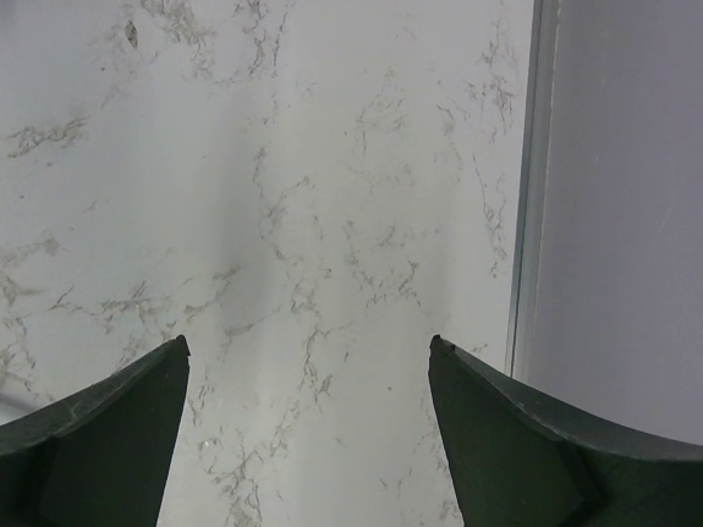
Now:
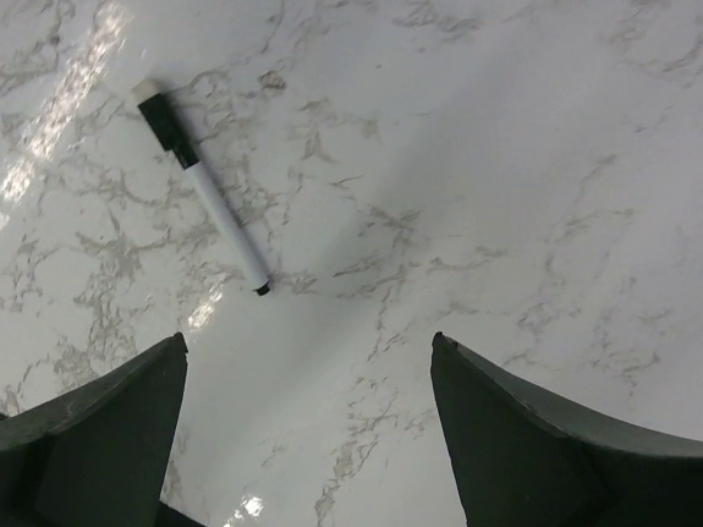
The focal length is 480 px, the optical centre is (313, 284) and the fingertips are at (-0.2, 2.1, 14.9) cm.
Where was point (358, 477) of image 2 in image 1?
[266, 525]
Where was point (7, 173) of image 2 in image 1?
out of view
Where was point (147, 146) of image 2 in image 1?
out of view
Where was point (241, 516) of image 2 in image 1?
out of view
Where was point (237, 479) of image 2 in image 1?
out of view
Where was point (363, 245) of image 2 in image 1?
[117, 337]
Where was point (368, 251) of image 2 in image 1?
[125, 339]
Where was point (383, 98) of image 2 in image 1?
[45, 217]
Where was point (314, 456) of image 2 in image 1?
out of view
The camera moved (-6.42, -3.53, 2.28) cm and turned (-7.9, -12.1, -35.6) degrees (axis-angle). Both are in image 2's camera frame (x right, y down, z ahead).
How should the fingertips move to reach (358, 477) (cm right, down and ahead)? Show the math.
Same point in image 1: (266, 525)
Lens distortion: small
With the camera's turn undone = (266, 525) rotated by (7.9, 12.1, 35.6) degrees = (258, 409)
Parallax in x = 258 − 358 = -100 px
Pixels from centre = 258 − 313 = -55 px
Depth = (focal length × move right − pixels from centre × move ahead) / parallax = (480 × (-6.42) − (-55) × 2.28) / (-100) = (-3081.6 − (-125.4)) / (-100) = -2956.2 / (-100) = 29.6 cm
Right of the camera = (x − centre x) × depth / focal length = (358 − 313) × 29.6 / 480 = 2.8 cm
Down from the camera = (y − centre y) × depth / focal length = (477 − 284) × 29.6 / 480 = 11.9 cm
Offset = (right, down, depth) − fingertips = (2.8, 11.9, 29.6) − (-0.2, 2.1, 14.9) = (3.0, 9.8, 14.7) cm
Is that point where the fingertips would close? no
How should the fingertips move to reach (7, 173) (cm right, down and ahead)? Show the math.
Same point in image 1: out of view, so can't triangulate
Depth by eye ≈ 22.3 cm
Right of the camera ≈ -14.4 cm
Down from the camera ≈ -5.3 cm
Offset = (right, down, depth) − fingertips = (-14.4, -5.3, 22.3) − (-0.2, 2.1, 14.9) = (-14.2, -7.4, 7.4) cm
Is that point where the fingertips would close? no
